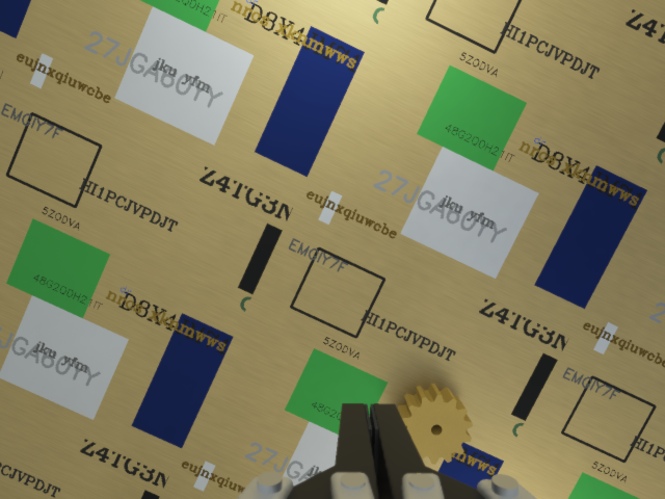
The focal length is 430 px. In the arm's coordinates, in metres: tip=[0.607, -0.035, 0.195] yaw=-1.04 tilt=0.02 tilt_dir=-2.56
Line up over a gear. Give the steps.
Gear: pixel (435, 422)
Going straight down, the gripper lands at: (348, 312)
Gap right in the image ≈ 0.053 m
Gap up in the image ≈ -0.062 m
Image right, in the arm's axes = (cos(yaw), sin(yaw)) = (cos(-1.04), sin(-1.04)) = (0.506, -0.862)
Image up, in the arm's axes = (-sin(yaw), cos(yaw)) = (0.862, 0.506)
Move = gap right × image right + gap up × image up = 0.053 × (0.506, -0.862) + (-0.062) × (0.862, 0.506) = (-0.027, -0.077) m
Goal = tip + move = (0.607, -0.035) + (-0.027, -0.077) = (0.580, -0.112) m
Length of the move = √((-0.027)² + (-0.077)²) = 0.082 m
Lined up already (within 0.02 m)? 0.082 ≥ 0.02, so no
